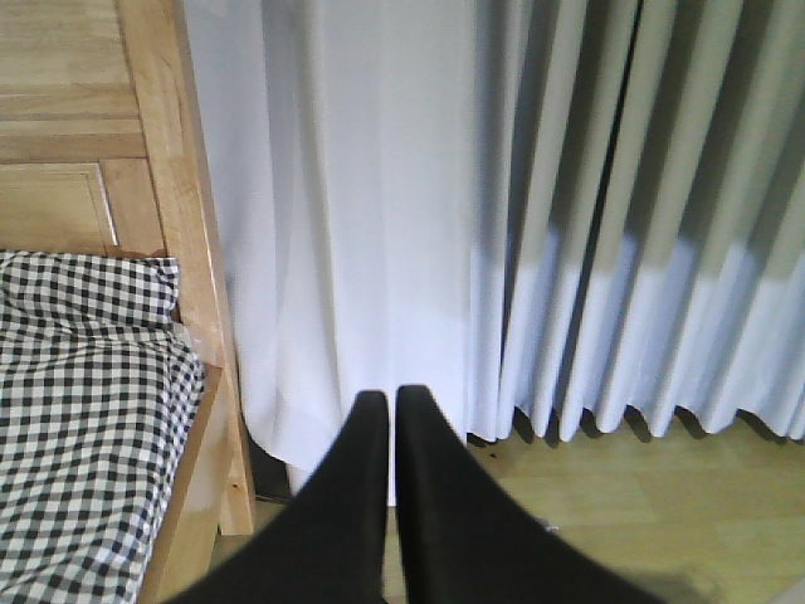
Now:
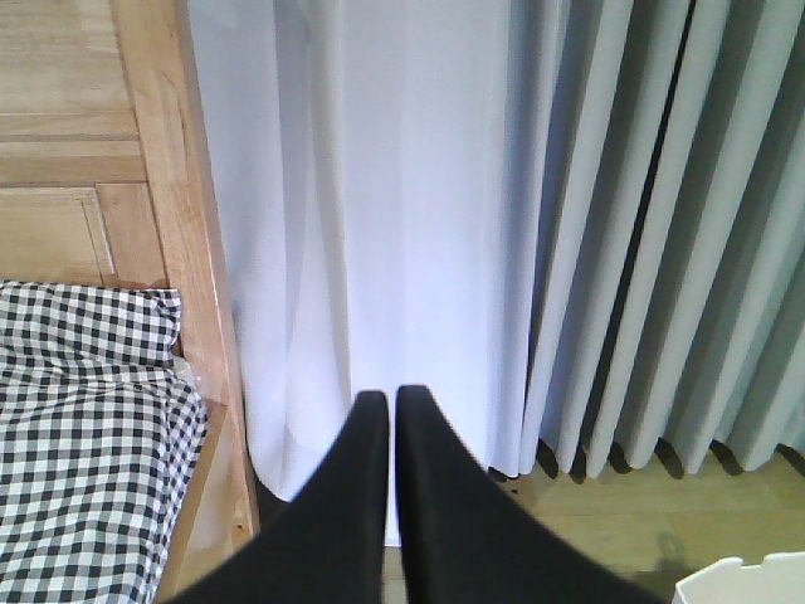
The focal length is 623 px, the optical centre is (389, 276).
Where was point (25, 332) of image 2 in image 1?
[36, 296]
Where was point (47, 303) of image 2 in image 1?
[55, 270]
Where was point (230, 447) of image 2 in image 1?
[225, 407]
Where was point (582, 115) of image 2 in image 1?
[546, 97]
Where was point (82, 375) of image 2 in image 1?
[89, 335]
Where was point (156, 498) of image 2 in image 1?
[161, 437]
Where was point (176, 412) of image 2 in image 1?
[176, 368]
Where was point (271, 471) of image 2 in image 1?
[263, 431]
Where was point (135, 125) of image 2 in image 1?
[135, 104]
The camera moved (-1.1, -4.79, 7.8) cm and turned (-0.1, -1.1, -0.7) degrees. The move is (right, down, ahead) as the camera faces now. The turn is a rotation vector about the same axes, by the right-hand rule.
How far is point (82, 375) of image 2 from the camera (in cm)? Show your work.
Match in image 1: (89, 335)
Lens distortion: small
Without the rotation = (89, 335) rotated by (0.1, 1.1, 0.7) degrees = (103, 330)
Disparity in y = 330 - 375 = -45 px
Pixels from centre = 330 - 276 = 54 px
Depth = (focal length * move down - pixels from centre * move ahead) / disparity = (623 * (-4.79) - 54 * 7.8) / (-45) = (-2984.17 - 421.2) / (-45) = -3405.37 / (-45) = 75.7 cm
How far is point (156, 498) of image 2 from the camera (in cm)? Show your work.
Match in image 1: (161, 437)
Lens distortion: small
Without the rotation = (161, 437) rotated by (0.1, 1.1, 0.7) degrees = (173, 432)
Disparity in y = 432 - 498 = -66 px
Pixels from centre = 432 - 276 = 156 px
Depth = (focal length * move down - pixels from centre * move ahead) / disparity = (623 * (-4.79) - 156 * 7.8) / (-66) = (-2984.17 - 1216.8) / (-66) = -4200.97 / (-66) = 63.7 cm
